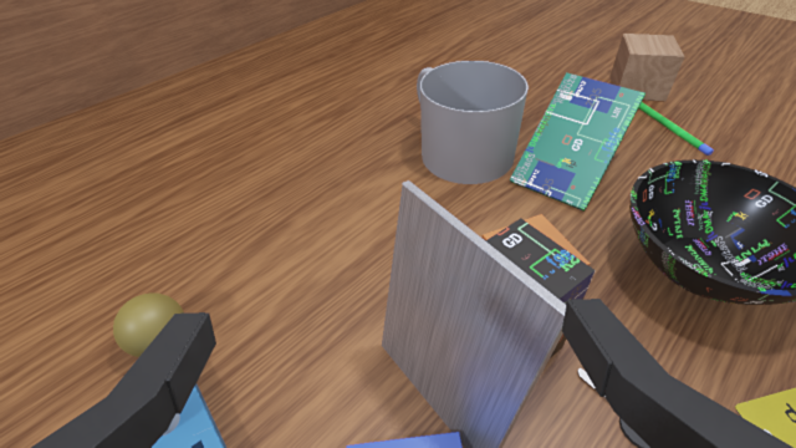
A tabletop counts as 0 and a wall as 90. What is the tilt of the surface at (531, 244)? About 0°
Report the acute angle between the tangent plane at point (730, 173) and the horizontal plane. About 73°
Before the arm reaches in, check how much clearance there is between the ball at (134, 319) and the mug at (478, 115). About 24.9cm
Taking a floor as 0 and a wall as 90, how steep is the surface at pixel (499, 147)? About 89°
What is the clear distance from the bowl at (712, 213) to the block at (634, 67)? About 19.0cm
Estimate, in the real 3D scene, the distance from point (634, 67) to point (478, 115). About 24.9cm
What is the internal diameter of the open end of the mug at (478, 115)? About 9.4cm
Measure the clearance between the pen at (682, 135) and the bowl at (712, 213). About 10.1cm
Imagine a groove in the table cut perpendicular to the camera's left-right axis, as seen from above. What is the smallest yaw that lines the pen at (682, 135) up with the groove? About 16°
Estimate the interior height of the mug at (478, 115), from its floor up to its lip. About 7.6cm
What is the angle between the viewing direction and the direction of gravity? About 45°
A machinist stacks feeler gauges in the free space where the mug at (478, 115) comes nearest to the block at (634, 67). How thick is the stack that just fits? About 16.4cm
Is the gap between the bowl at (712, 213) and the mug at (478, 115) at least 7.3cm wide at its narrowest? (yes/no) Yes
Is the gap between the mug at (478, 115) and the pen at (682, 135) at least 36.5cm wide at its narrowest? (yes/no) No
